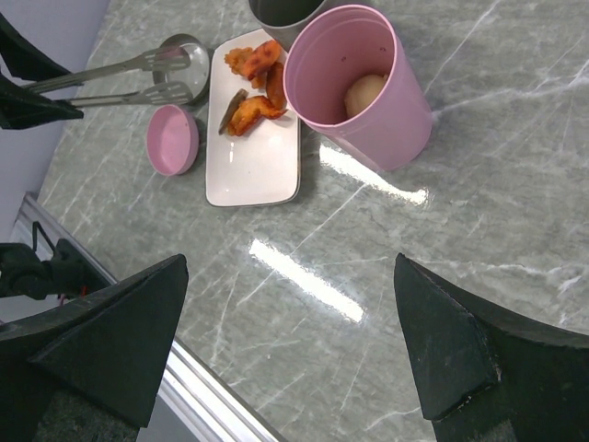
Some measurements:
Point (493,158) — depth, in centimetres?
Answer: Around 37.7 centimetres.
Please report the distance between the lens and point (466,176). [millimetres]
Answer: I'd say 388 millimetres.
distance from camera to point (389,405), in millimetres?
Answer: The depth is 400 millimetres.
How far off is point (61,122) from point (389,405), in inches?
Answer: Approximately 34.2 inches.
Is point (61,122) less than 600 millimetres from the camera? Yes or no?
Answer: No.
